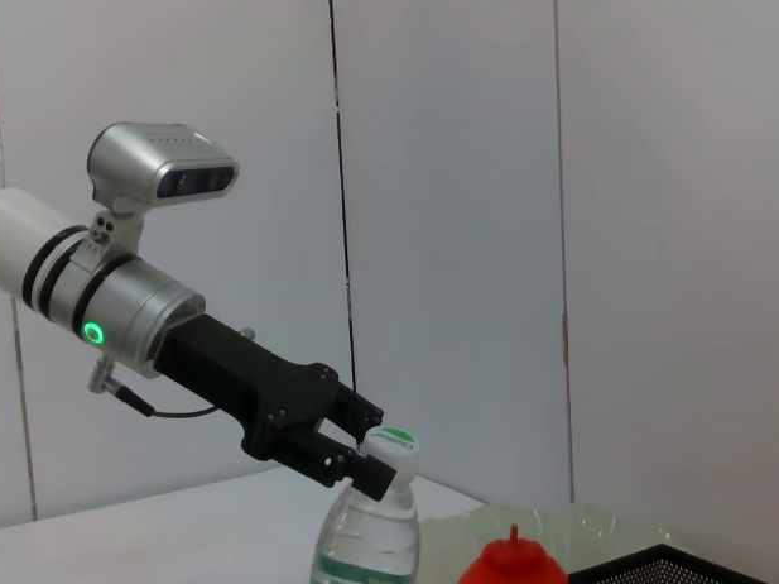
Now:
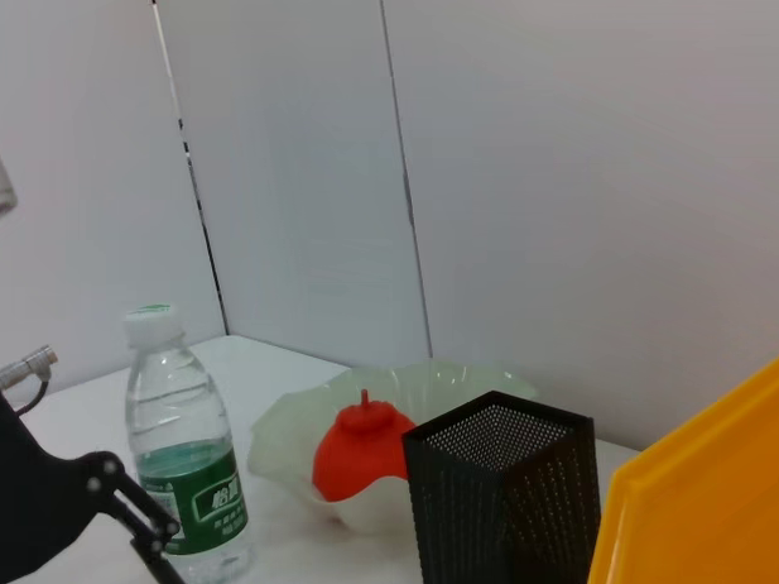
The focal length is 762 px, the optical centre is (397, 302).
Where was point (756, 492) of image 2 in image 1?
out of view
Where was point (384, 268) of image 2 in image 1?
[531, 404]
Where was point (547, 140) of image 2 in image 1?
[721, 296]
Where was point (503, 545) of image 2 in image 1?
out of view
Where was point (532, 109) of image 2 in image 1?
[707, 264]
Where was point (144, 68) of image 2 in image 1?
[321, 198]
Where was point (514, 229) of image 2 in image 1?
[678, 380]
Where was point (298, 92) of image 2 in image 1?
[464, 230]
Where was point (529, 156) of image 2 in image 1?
[700, 309]
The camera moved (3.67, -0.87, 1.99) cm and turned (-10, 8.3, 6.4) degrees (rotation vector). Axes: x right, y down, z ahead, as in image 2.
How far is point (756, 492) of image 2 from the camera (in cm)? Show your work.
Match in image 1: out of view, so can't triangulate
Depth ~ 37.7 cm
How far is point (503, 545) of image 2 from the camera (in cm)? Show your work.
Match in image 1: out of view, so can't triangulate
Depth ~ 36.1 cm
